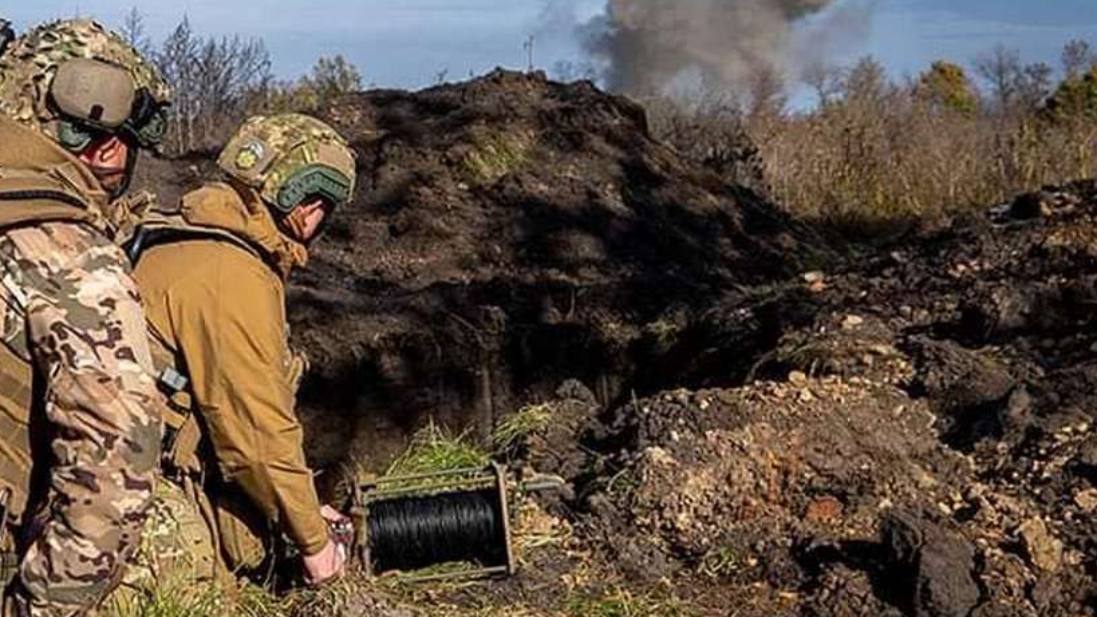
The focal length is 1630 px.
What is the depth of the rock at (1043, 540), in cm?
553.1
